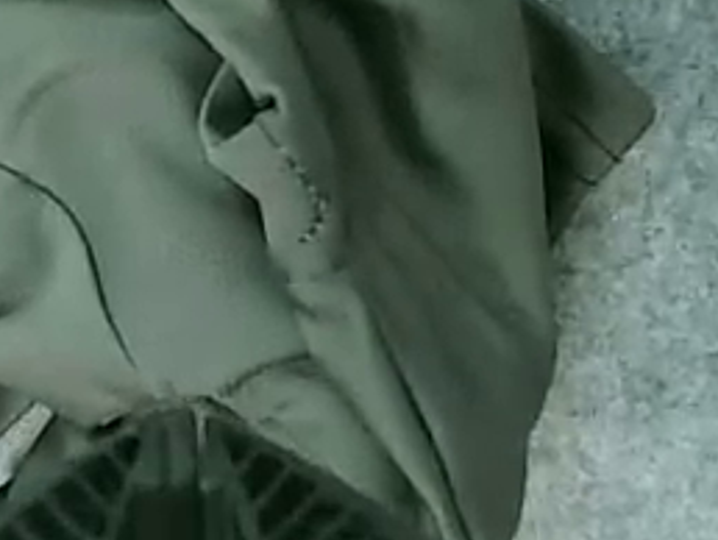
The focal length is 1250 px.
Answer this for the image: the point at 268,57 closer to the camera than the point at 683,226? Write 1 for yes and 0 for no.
1
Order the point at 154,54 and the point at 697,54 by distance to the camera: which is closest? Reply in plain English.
Closer: the point at 154,54
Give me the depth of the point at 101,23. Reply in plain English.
Estimated at 190 millimetres.
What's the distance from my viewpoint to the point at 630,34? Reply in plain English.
Depth: 231 millimetres.
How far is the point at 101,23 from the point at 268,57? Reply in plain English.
Roughly 30 millimetres in a straight line.
